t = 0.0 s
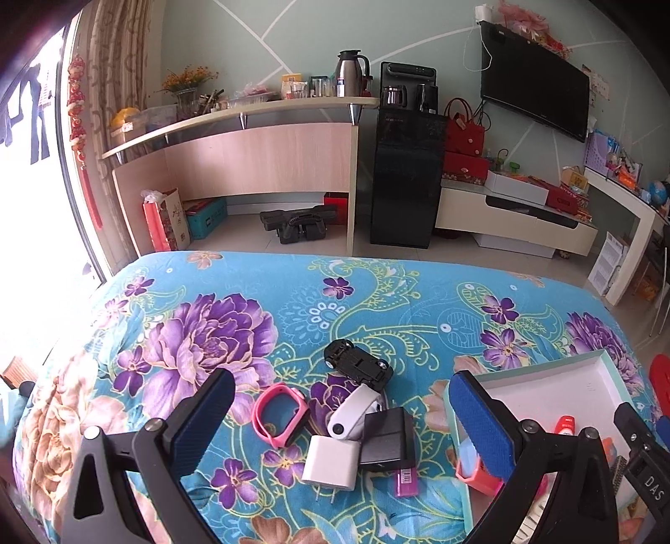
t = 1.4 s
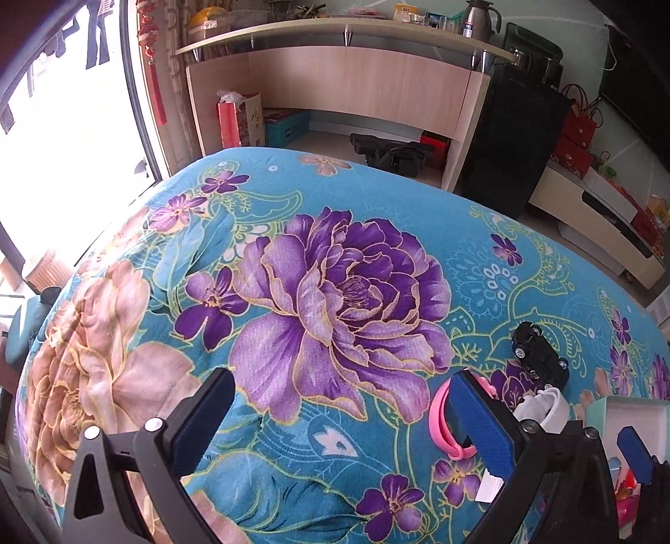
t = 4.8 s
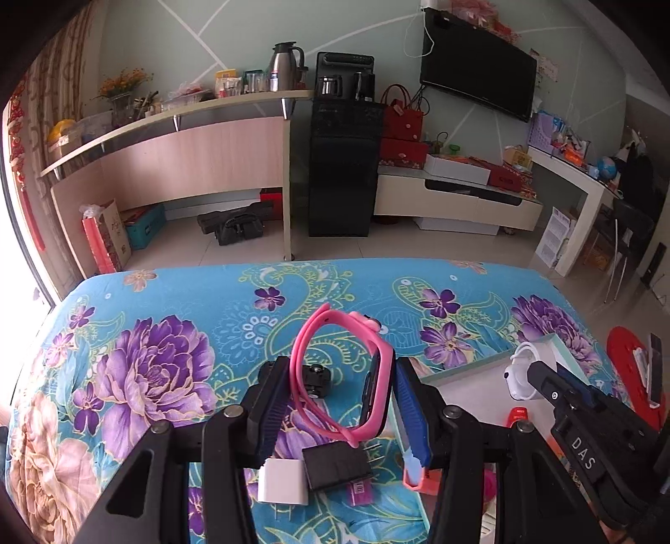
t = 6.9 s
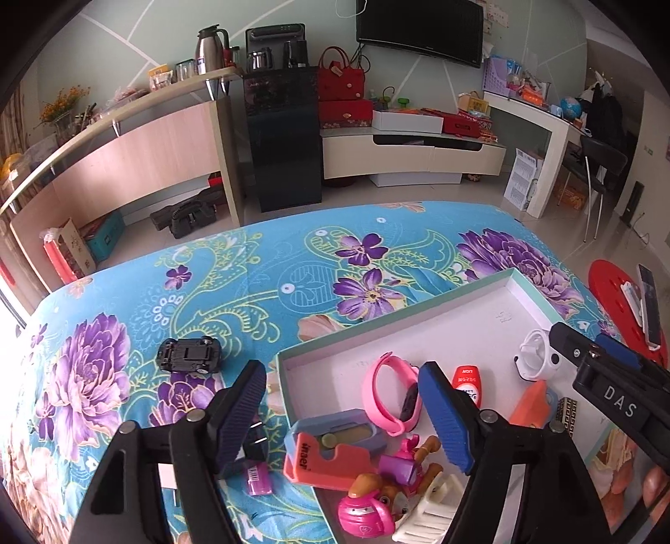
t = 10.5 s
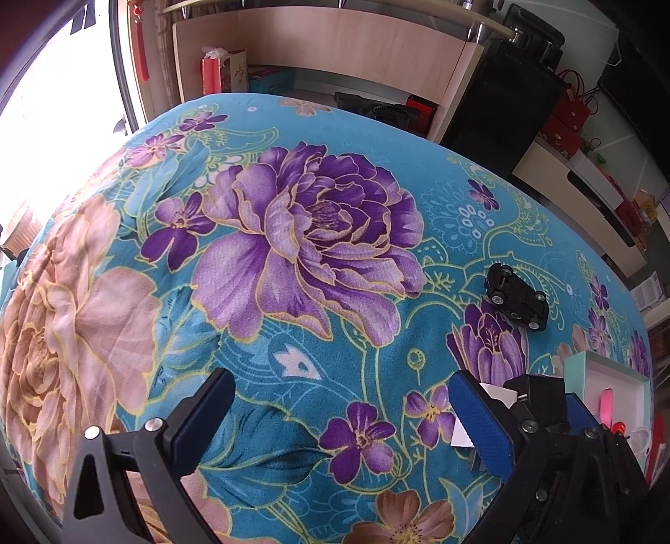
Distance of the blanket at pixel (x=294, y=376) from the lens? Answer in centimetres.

14.1 cm.

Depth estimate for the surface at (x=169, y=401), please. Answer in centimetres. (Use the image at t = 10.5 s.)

11.8 cm.

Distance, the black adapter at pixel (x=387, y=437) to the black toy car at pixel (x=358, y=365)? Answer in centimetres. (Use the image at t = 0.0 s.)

8.4 cm.

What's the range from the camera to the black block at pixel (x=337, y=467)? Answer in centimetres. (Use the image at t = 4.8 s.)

17.2 cm.

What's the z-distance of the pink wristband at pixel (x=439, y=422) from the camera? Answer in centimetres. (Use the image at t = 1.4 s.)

14.3 cm.

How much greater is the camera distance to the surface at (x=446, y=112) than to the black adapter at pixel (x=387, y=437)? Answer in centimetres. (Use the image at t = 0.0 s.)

90.1 cm.

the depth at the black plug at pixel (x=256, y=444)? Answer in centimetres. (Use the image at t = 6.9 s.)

16.0 cm.

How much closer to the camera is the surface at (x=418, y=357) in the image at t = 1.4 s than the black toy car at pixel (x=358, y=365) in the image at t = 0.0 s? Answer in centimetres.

6.7 cm.

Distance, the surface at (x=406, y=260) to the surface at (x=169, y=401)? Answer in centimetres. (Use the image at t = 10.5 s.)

19.2 cm.

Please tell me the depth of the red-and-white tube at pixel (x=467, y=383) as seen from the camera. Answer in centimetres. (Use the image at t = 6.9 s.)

18.3 cm.

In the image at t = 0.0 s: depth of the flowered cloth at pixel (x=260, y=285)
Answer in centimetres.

37.1 cm.

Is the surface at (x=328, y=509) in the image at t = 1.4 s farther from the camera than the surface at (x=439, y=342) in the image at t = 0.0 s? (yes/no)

No.

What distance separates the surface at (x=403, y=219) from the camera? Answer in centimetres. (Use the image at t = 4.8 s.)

154.4 cm.

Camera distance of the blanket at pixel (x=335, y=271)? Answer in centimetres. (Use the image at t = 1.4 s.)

22.1 cm.

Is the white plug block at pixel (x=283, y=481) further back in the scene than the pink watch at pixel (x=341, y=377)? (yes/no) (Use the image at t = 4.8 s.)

No.

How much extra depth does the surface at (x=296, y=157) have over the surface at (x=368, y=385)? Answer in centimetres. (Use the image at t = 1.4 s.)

16.8 cm.

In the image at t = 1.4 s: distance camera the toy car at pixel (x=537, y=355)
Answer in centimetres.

16.3 cm.

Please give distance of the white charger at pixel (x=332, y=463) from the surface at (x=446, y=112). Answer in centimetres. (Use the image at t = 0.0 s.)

159.2 cm.

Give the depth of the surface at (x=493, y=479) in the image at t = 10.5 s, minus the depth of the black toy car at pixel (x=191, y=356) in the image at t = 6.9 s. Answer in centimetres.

-7.8 cm.

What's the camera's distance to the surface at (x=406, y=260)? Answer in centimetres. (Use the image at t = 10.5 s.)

19.3 cm.

